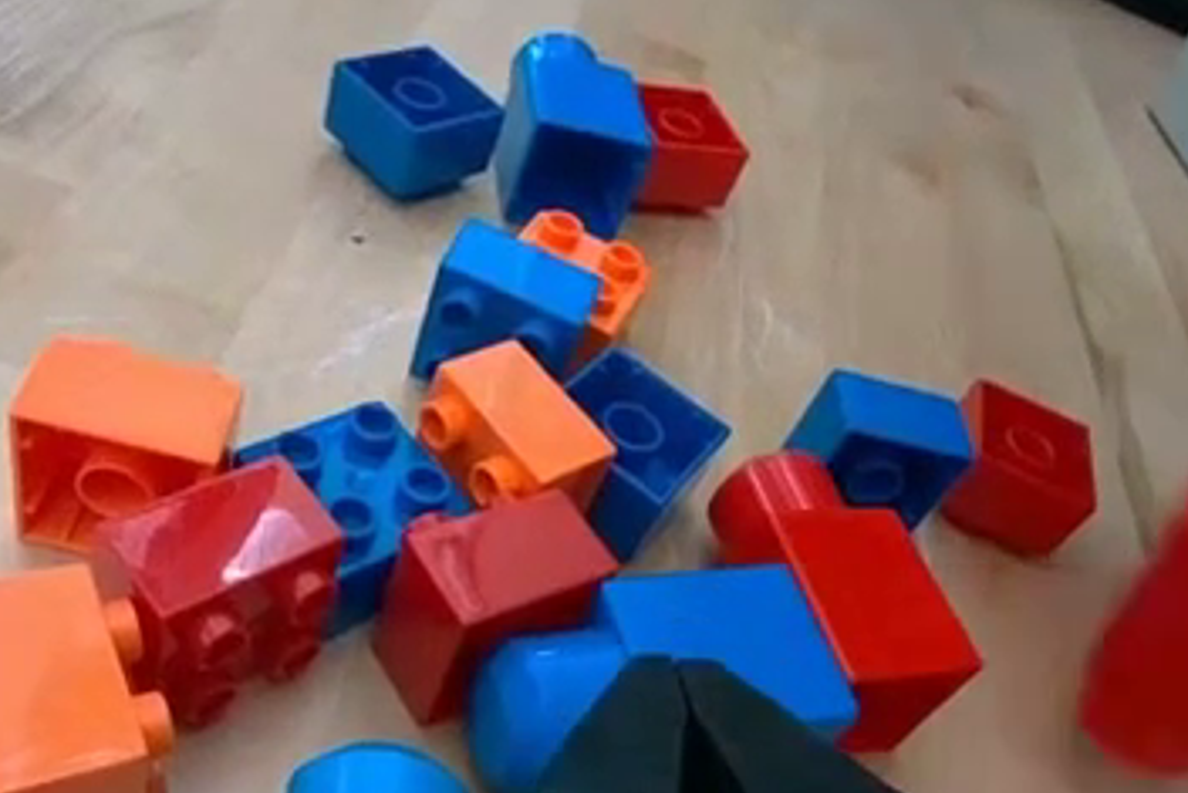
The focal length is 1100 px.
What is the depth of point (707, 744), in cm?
8.4
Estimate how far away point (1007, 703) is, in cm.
23.7
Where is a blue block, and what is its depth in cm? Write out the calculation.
Pixel: (410, 116)
Endpoints: (351, 59), (466, 174)
Size in pixels = √((466 − 351)² + (174 − 59)²) = 163 px
Actual size ≈ 3.9 cm
Depth = focal length × actual size ÷ size in pixels = 1100 × 3.9 ÷ 163 = 26.3 cm
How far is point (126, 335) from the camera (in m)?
0.220
